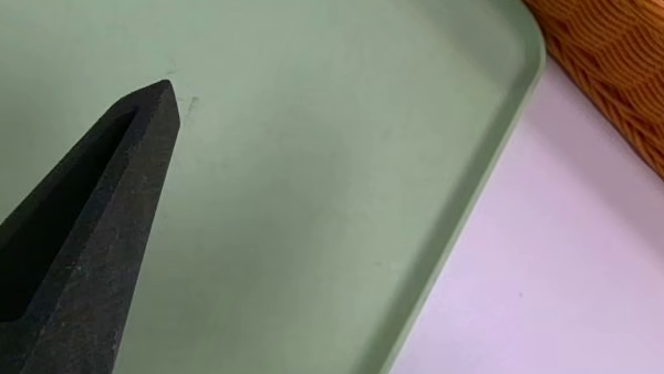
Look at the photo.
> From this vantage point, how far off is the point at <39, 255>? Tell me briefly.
Looks like 8.4 centimetres.
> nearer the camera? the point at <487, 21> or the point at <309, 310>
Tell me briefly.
The point at <309, 310> is nearer the lens.
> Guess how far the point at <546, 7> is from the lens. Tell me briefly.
33.2 centimetres or so.
